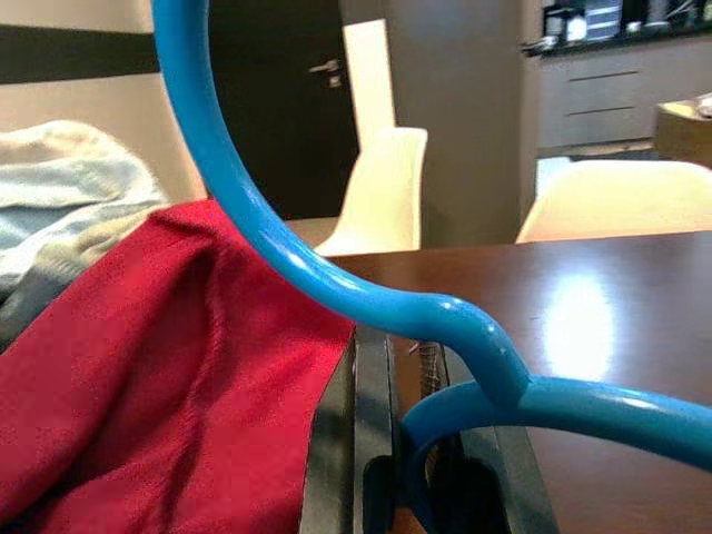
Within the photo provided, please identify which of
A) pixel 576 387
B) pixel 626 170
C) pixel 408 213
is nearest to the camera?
pixel 576 387

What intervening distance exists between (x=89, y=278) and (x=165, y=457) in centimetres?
5.2

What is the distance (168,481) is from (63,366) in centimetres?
3.7

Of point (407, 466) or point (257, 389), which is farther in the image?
point (257, 389)

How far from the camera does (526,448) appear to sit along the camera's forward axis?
0.066 meters

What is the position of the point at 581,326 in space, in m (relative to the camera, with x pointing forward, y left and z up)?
(0.375, -0.188, -0.055)

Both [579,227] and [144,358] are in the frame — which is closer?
[144,358]

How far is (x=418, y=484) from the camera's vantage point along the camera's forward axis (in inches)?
2.87

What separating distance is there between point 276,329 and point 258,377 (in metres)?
0.014

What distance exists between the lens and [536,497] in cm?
6.1

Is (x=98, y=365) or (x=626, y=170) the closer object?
(x=98, y=365)

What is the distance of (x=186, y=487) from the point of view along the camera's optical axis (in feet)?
0.318

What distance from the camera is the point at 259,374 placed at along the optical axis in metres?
0.121

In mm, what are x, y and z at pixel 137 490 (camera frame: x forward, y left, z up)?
(98, 47, -50)

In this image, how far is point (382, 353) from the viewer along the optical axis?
8.2 cm

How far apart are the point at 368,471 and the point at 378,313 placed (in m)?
0.023

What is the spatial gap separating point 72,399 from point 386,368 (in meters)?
0.075

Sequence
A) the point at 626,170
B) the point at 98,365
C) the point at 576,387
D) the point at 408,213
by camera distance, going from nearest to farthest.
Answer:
1. the point at 576,387
2. the point at 98,365
3. the point at 626,170
4. the point at 408,213

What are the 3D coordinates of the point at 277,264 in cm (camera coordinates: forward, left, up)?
(6.1, 1.1, 0.0)

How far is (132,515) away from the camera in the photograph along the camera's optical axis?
0.308ft

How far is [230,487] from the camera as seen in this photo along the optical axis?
3.69 inches

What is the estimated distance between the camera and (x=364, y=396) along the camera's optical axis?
73 mm
